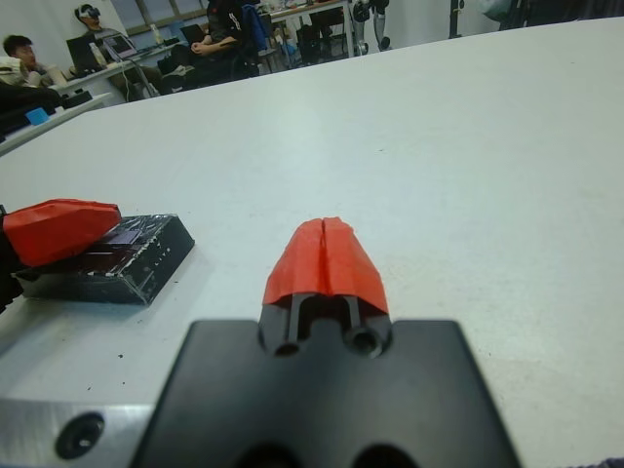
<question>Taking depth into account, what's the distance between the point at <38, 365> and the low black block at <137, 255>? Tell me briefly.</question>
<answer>Around 0.074 meters, point to point.</answer>
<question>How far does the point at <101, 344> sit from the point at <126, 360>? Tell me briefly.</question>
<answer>0.023 meters or so.</answer>
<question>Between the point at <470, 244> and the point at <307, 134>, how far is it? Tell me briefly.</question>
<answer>Around 0.224 meters.</answer>
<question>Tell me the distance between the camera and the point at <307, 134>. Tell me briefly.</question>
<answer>Estimated at 0.312 meters.</answer>
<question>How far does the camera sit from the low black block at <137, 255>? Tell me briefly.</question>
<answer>0.160 meters, roughly.</answer>
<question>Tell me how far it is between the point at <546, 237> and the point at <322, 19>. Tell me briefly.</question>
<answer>approx 3.316 meters</answer>
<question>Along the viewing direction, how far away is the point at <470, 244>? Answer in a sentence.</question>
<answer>I'd say 0.149 meters.</answer>
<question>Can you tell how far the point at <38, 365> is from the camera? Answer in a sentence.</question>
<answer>Its depth is about 0.148 meters.</answer>
